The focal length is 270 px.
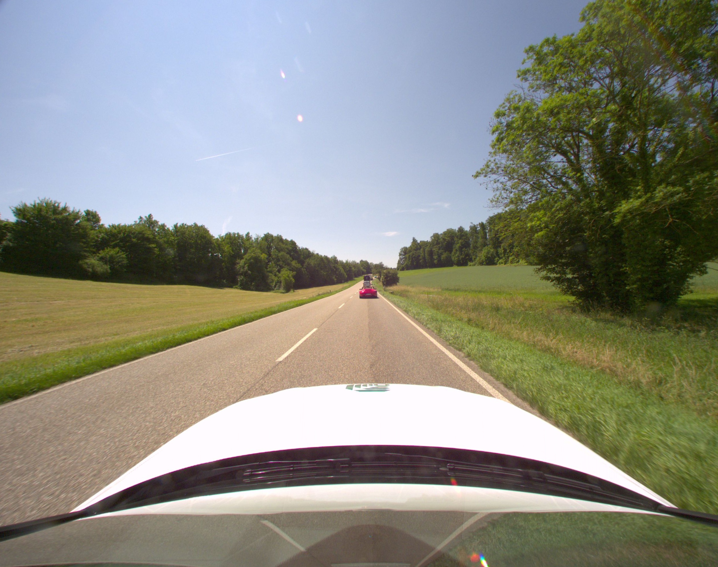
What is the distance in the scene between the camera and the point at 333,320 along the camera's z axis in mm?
11652

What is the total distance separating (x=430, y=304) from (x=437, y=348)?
16681 mm

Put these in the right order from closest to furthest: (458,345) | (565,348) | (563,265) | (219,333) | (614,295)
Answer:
(458,345) < (565,348) < (219,333) < (614,295) < (563,265)

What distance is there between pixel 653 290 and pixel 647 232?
388 centimetres

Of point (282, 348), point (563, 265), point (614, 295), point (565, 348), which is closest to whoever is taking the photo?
point (282, 348)

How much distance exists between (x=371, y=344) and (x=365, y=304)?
13.5 m

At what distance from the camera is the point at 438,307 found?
21.6 m

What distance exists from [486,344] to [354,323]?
580 centimetres

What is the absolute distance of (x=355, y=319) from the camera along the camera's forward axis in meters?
12.0

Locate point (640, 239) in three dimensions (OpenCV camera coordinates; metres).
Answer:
(16.18, -2.44, 15.72)

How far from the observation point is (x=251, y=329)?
10.4 meters

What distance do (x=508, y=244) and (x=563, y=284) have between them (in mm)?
5910

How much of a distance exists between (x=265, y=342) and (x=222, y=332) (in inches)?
137

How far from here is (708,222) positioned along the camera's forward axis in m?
14.9

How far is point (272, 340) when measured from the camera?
26.2 ft

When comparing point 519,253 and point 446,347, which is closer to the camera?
point 446,347

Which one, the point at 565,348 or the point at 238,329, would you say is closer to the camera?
the point at 565,348

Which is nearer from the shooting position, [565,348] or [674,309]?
[565,348]

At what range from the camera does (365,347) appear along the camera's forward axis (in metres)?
6.52

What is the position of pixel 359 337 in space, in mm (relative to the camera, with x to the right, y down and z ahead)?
(-146, 1602, 7836)

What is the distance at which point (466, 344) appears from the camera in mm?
6106

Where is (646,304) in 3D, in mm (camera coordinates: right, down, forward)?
(17554, 1397, 16677)

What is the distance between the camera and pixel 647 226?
15330 millimetres
